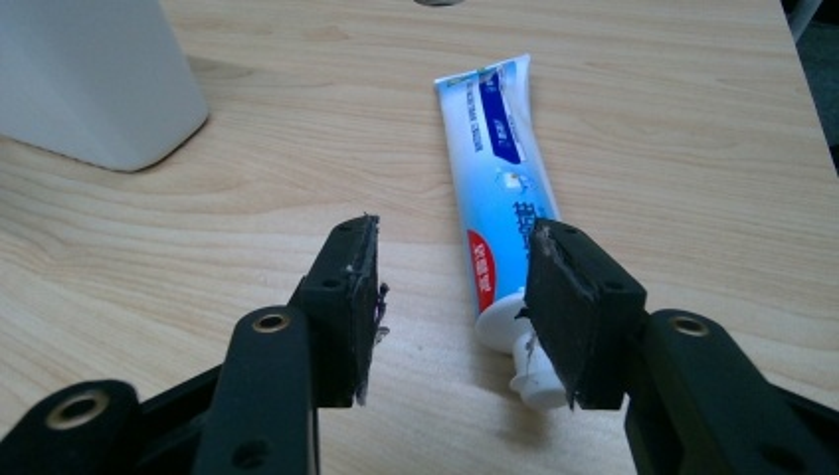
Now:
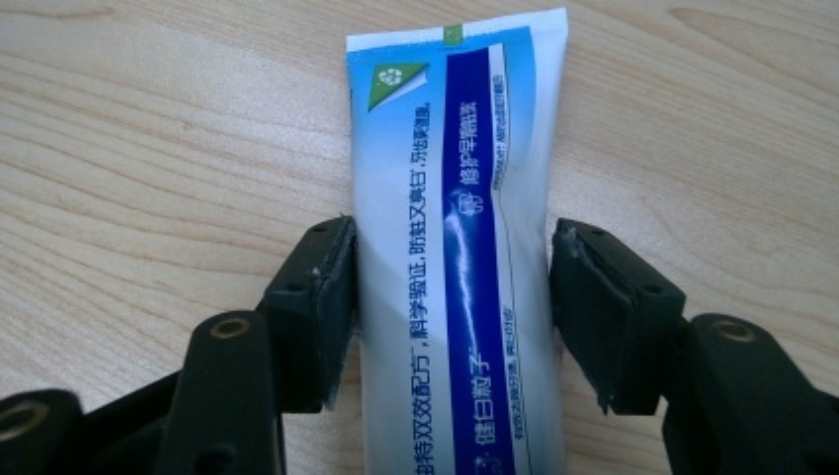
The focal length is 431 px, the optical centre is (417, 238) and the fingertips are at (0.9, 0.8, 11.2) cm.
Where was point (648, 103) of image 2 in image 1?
[578, 91]
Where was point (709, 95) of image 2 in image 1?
[609, 86]
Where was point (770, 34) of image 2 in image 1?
[638, 67]
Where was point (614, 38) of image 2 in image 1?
[559, 73]
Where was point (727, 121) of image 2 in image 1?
[620, 94]
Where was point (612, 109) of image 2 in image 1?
[560, 94]
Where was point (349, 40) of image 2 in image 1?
[436, 78]
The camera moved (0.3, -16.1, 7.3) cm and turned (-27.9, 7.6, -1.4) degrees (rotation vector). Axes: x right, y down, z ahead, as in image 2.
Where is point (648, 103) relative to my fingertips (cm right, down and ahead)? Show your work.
In image 1: (578, 91)
Lens distortion: small
Without the rotation = (578, 91) rotated by (27.9, -7.6, 1.4) degrees = (568, -196)
Disparity in y = -196 - 103 = -299 px
Pixels from centre = -196 - 238 = -434 px
Depth = (focal length * move down - pixels from centre * move ahead) / disparity = (431 * (-16.1) - (-434) * 7.3) / (-299) = (-6939.1 - (-3168.2)) / (-299) = -3770.9 / (-299) = 12.6 cm
Right of the camera = (x - centre x) * depth / focal length = (648 - 417) * 12.6 / 431 = 6.8 cm
Down from the camera = (y - centre y) * depth / focal length = (103 - 238) * 12.6 / 431 = -3.9 cm
From the fingertips = (right, down, depth) - fingertips = (6.8, -3.9, 12.6) - (0.9, 0.8, 11.2) = (5.9, -4.7, 1.4) cm
Would closing now pinch that exact spot? no
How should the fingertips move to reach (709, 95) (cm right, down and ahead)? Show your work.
In image 1: (609, 86)
Lens distortion: small
Without the rotation = (609, 86) rotated by (27.9, -7.6, 1.4) degrees = (607, -200)
Disparity in y = -200 - 95 = -295 px
Pixels from centre = -200 - 238 = -438 px
Depth = (focal length * move down - pixels from centre * move ahead) / disparity = (431 * (-16.1) - (-438) * 7.3) / (-295) = (-6939.1 - (-3197.4)) / (-295) = -3741.7 / (-295) = 12.7 cm
Right of the camera = (x - centre x) * depth / focal length = (709 - 417) * 12.7 / 431 = 8.6 cm
Down from the camera = (y - centre y) * depth / focal length = (95 - 238) * 12.7 / 431 = -4.2 cm
From the fingertips = (right, down, depth) - fingertips = (8.6, -4.2, 12.7) - (0.9, 0.8, 11.2) = (7.7, -5.0, 1.5) cm
Would closing now pinch that exact spot? no
